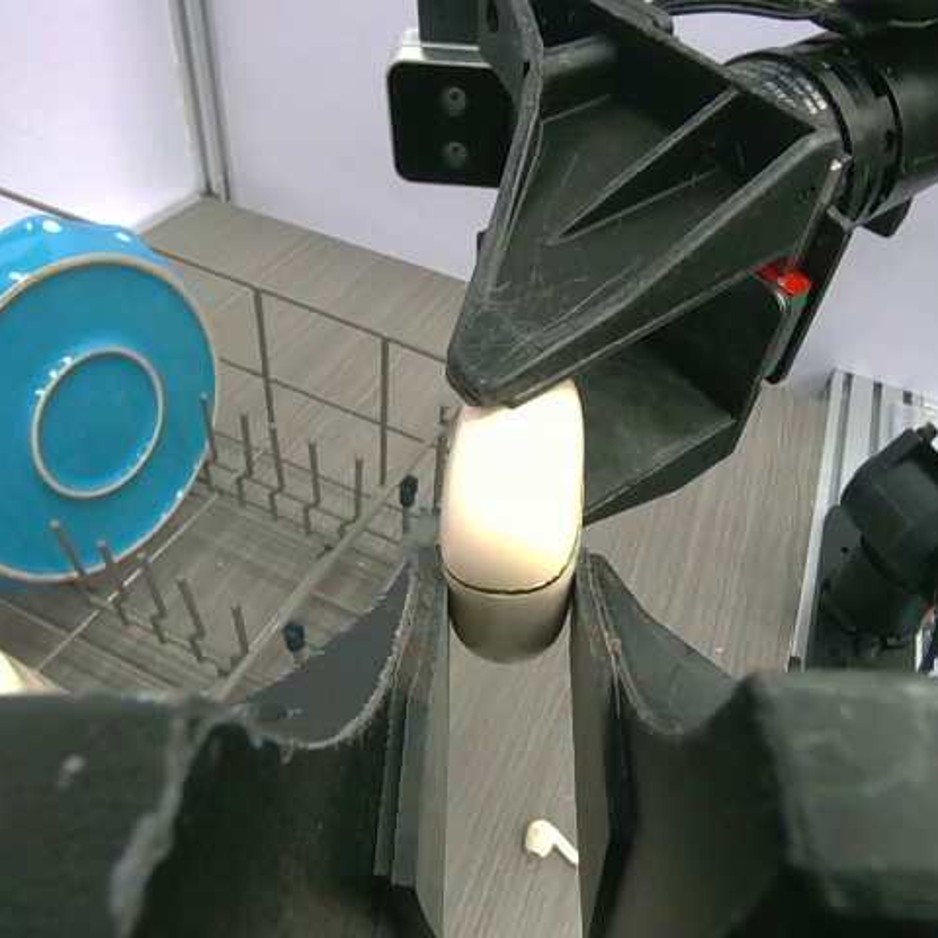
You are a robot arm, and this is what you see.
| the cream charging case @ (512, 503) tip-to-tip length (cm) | 4.3 |
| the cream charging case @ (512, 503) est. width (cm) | 2.2 |
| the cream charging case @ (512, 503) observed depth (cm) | 11.6 |
